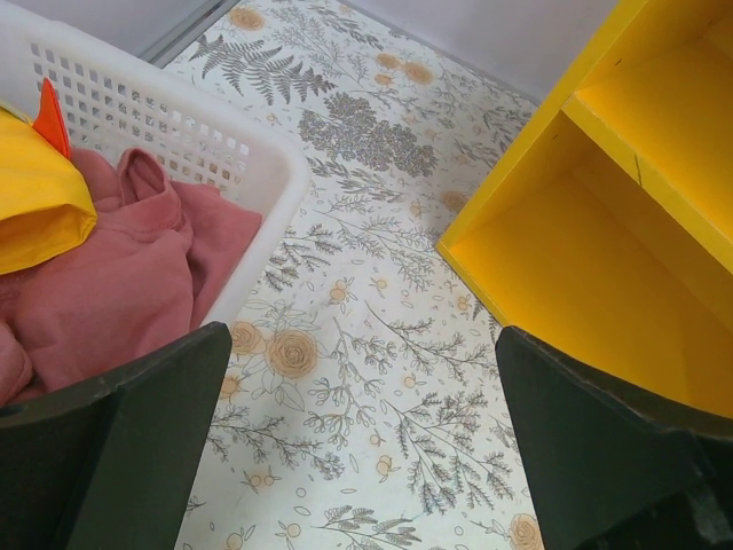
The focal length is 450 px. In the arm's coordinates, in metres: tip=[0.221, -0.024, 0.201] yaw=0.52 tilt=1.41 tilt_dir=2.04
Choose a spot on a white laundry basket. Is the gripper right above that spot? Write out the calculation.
White laundry basket: at (172, 126)
Going straight down, the gripper lands at: (284, 443)
Gap right in the image ≈ -0.107 m
Gap up in the image ≈ 0.190 m
Image right, in the arm's axes = (cos(yaw), sin(yaw)) = (cos(0.52), sin(0.52)) = (0.868, 0.497)
Image up, in the arm's axes = (-sin(yaw), cos(yaw)) = (-0.497, 0.868)
Move = gap right × image right + gap up × image up = -0.107 × (0.868, 0.497) + 0.190 × (-0.497, 0.868) = (-0.187, 0.112) m
Target = tip + move = (0.221, -0.024) + (-0.187, 0.112) = (0.034, 0.088) m
Length of the move = √((-0.187)² + 0.112²) = 0.218 m
Lined up (within 0.02 m)? 0.218 ≥ 0.02, so no
